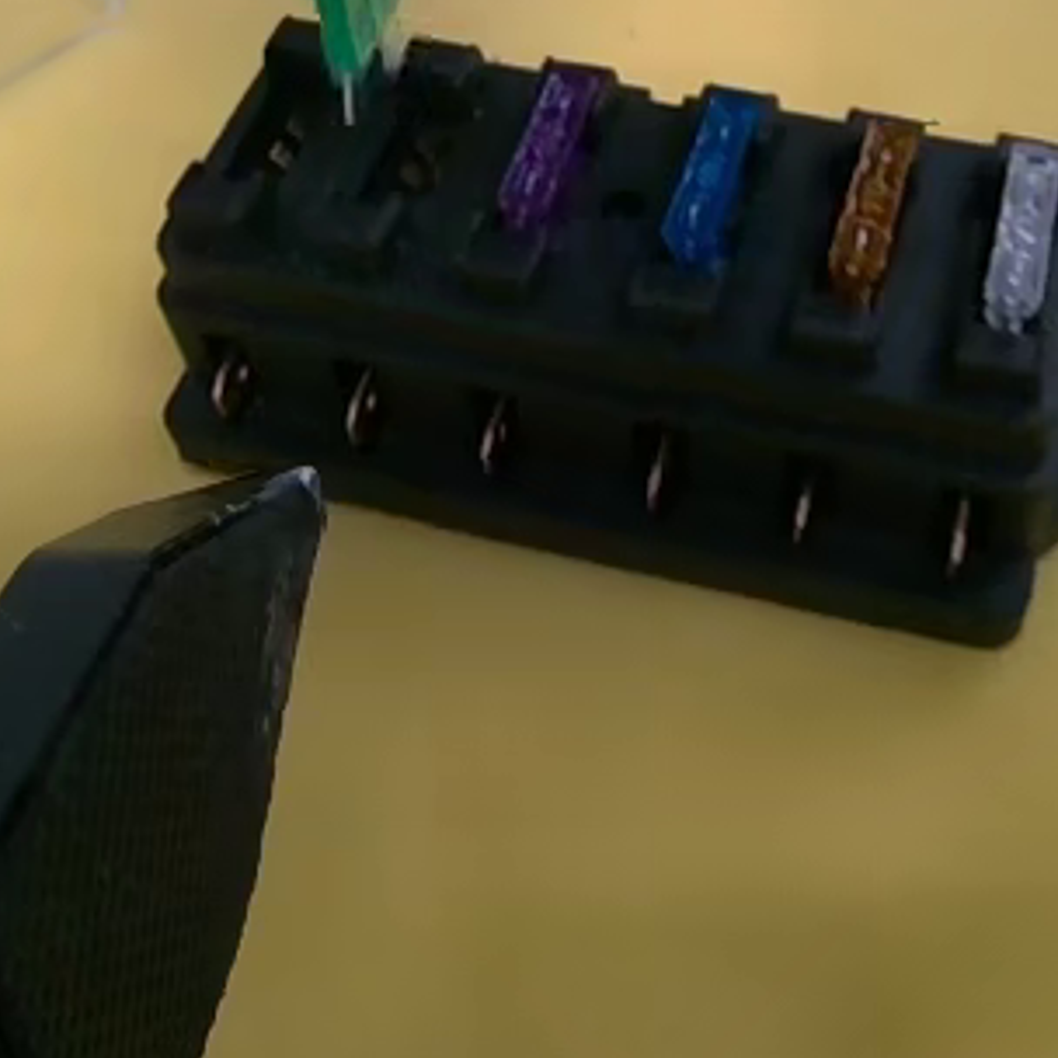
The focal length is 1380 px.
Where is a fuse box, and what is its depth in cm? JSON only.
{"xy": [645, 342], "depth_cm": 14.0}
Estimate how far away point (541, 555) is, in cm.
16.0
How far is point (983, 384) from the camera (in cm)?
13.4
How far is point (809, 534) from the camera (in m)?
0.151
